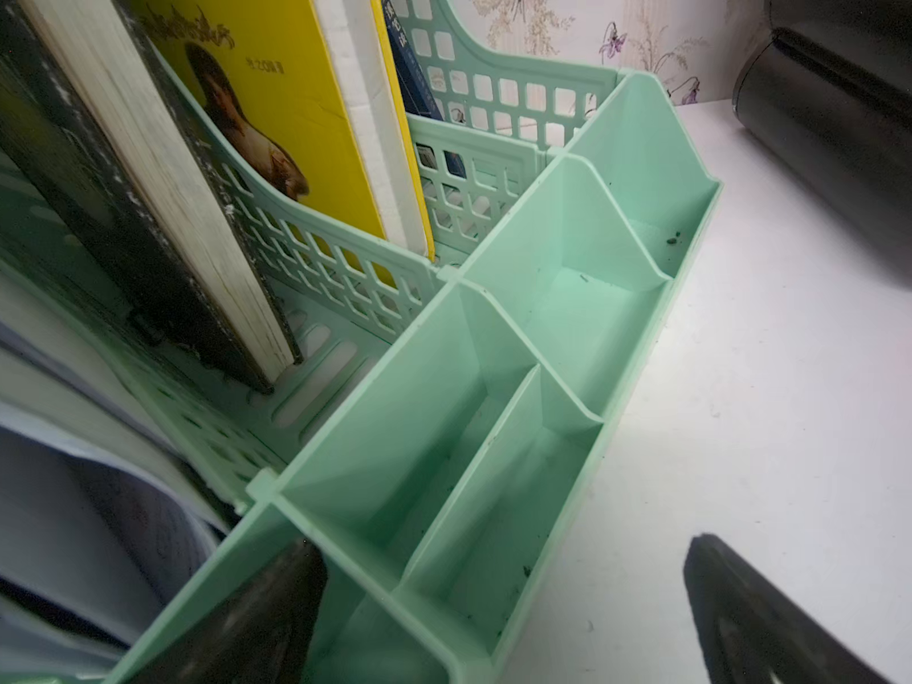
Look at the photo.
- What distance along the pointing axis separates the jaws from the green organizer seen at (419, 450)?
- 0.053 m.
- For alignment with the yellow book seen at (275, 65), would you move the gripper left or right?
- Left.
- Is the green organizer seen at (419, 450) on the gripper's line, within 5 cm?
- Yes.
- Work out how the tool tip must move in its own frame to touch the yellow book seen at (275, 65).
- Left 0.101 m / up 0.112 m / forward 0.139 m.
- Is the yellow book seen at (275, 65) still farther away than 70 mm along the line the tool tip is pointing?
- Yes.
